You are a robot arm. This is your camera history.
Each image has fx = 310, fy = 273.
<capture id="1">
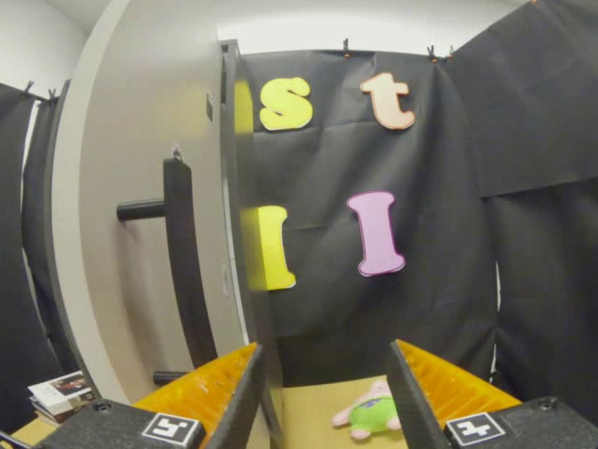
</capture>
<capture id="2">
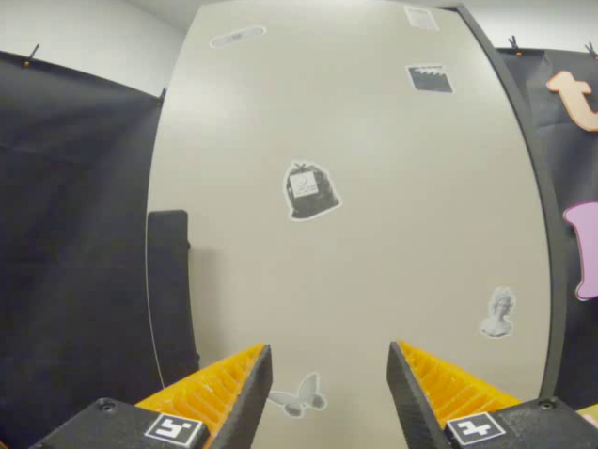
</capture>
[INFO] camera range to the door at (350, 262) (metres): 0.26
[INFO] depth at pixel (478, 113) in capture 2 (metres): 0.27
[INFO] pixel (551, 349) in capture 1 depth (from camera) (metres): 0.60
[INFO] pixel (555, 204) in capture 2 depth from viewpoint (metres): 0.23
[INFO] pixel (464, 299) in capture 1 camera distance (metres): 0.92
